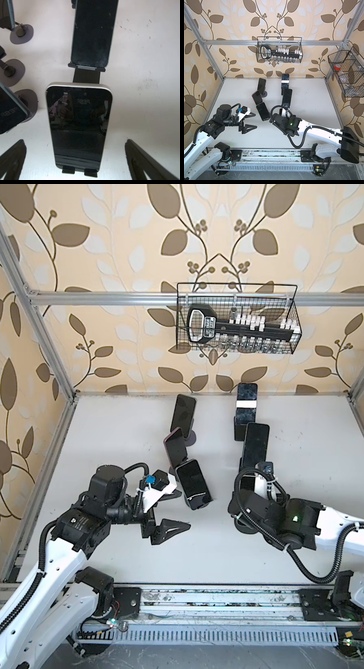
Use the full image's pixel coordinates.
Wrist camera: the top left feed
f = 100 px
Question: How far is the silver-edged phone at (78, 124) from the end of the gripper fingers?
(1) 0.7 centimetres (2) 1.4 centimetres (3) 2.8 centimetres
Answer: 3

